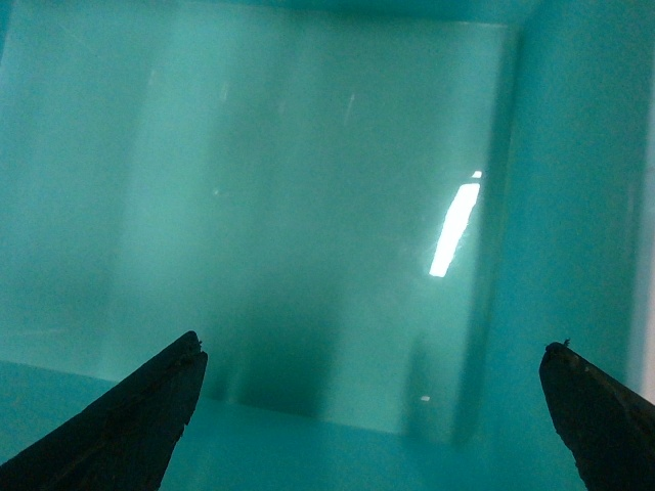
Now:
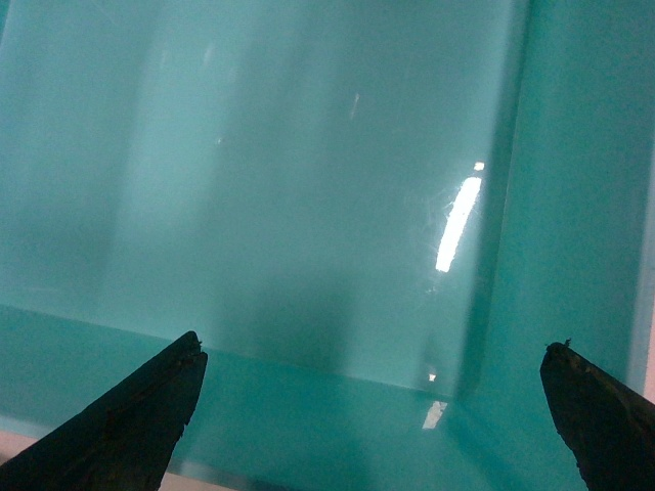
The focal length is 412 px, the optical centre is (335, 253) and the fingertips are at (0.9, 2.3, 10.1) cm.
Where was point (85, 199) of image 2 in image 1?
[84, 250]
